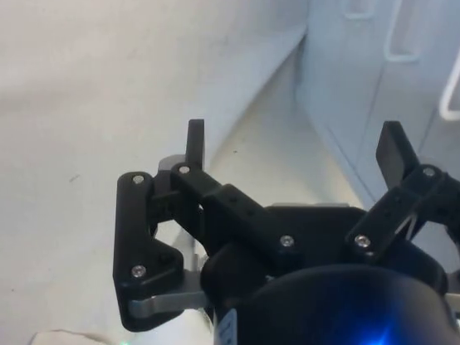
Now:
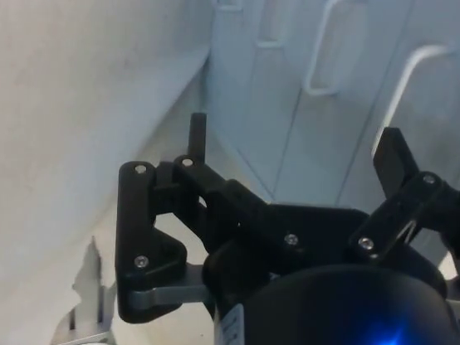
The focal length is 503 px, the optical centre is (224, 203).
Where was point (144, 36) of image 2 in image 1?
[242, 16]
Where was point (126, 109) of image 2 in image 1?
[223, 85]
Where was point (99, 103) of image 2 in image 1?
[198, 79]
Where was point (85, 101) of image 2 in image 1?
[186, 77]
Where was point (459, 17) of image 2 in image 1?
out of view
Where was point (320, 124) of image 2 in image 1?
[400, 93]
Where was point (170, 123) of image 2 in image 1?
[264, 100]
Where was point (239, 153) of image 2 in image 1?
[326, 128]
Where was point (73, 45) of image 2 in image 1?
[177, 24]
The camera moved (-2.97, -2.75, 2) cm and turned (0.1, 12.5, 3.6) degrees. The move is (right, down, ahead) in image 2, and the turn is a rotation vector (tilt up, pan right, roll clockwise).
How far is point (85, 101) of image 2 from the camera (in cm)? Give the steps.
Match in image 1: (186, 77)
Lens distortion: small
Corrected for the turn = (186, 77) rotated by (-0.1, -12.5, -3.6) degrees = (64, 79)
Shift in y = 79 - 101 = -22 px
Pixels from centre = 79 - 203 = -124 px
Depth = (focal length * move down - pixels from centre * move ahead) / shift = (503 * (-2.75) - (-124) * 2) / (-22) = (-1383.25 - (-248)) / (-22) = -1135.25 / (-22) = 51.6 cm
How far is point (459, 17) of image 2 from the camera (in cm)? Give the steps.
Match in image 1: out of view, so can't triangulate
Depth by eye: about 24.4 cm
